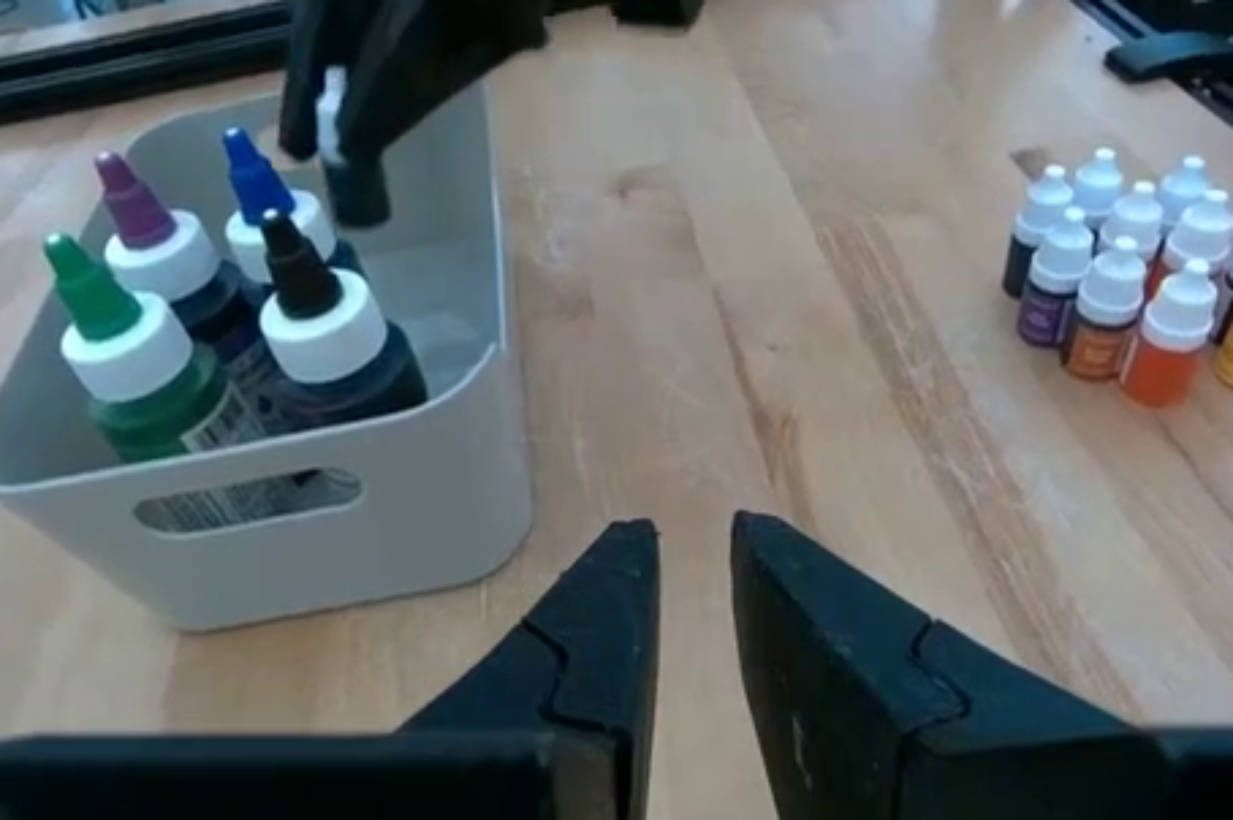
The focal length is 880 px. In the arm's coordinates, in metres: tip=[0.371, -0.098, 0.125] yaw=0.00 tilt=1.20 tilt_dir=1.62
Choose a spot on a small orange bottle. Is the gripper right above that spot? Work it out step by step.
Small orange bottle: at (1161, 365)
Going straight down, the gripper lands: below the picture
Gap right in the picture ≈ 0.145 m
Gap up in the picture ≈ 0.131 m
Picture right, in the arm's axes = (cos(yaw), sin(yaw)) = (cos(0.00), sin(0.00)) = (1.000, 0.000)
Picture up, in the arm's axes = (-sin(yaw), cos(yaw)) = (0.000, 1.000)
Move = gap right × picture right + gap up × picture up = 0.145 × (1.000, 0.000) + 0.131 × (0.000, 1.000) = (0.145, 0.131) m
Goal = tip + move = (0.371, -0.098) + (0.145, 0.131) = (0.516, 0.033) m
Distance to move = √(0.145² + 0.131²) = 0.195 m
Lined up (within 0.02 m)? 0.195 ≥ 0.02, so no
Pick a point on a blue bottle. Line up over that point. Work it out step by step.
Blue bottle: at (340, 348)
Going straight down, the gripper lands: below the picture
Gap right in the picture ≈ -0.079 m
Gap up in the picture ≈ 0.093 m
Picture right, in the arm's axes = (cos(yaw), sin(yaw)) = (cos(0.00), sin(0.00)) = (1.000, 0.000)
Picture up, in the arm's axes = (-sin(yaw), cos(yaw)) = (0.000, 1.000)
Move = gap right × picture right + gap up × picture up = -0.079 × (1.000, 0.000) + 0.093 × (0.000, 1.000) = (-0.079, 0.093) m
Goal = tip + move = (0.371, -0.098) + (-0.079, 0.093) = (0.292, -0.005) m
Distance to move = √((-0.079)² + 0.093²) = 0.122 m
Lined up before moving (within 0.02 m)? 0.122 ≥ 0.02, so no
